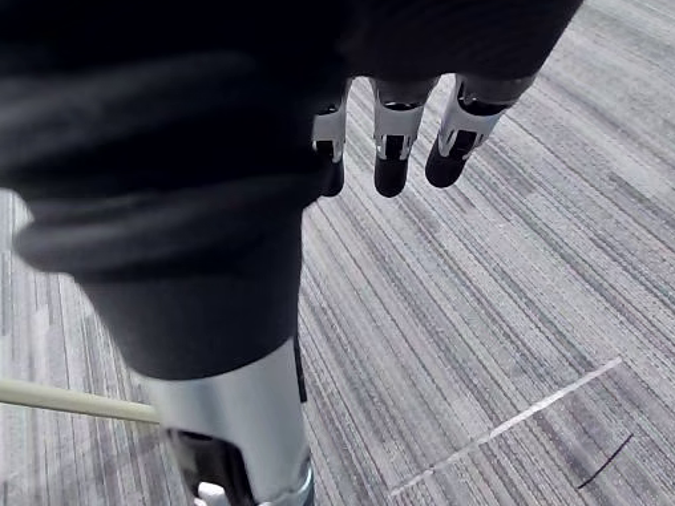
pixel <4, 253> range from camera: 0.991 m
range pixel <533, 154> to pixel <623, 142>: 0.123 m
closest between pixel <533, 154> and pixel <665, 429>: pixel <665, 429>
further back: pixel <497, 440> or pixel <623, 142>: pixel <623, 142>
